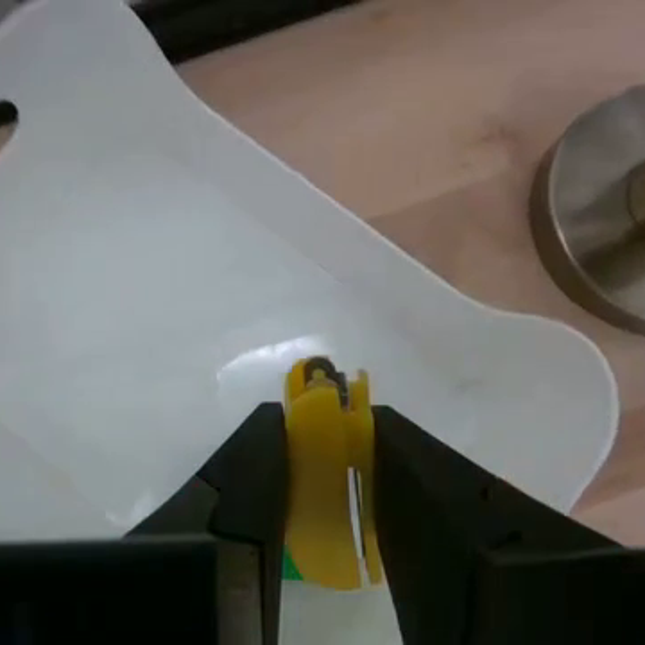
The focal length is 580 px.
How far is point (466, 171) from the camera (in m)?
0.234
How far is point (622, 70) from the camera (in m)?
0.240
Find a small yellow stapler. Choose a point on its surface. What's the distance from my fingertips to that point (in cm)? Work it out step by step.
Where the fingertips would meet: pixel (335, 430), depth: about 11.0 cm
Small yellow stapler: pixel (328, 484), depth: about 9.3 cm
Ahead = object depth - fingertip depth = 9.3 - 11.0 = -1.7 cm
Right of the fingertips: about -0.2 cm
Down from the fingertips: about 0.6 cm
Straight-line distance = sqrt(ahead^2 + right^2 + down^2) = sqrt((-1.7)^2 + (-0.2)^2 + 0.6^2) = 1.8 cm
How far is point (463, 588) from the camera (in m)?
0.063
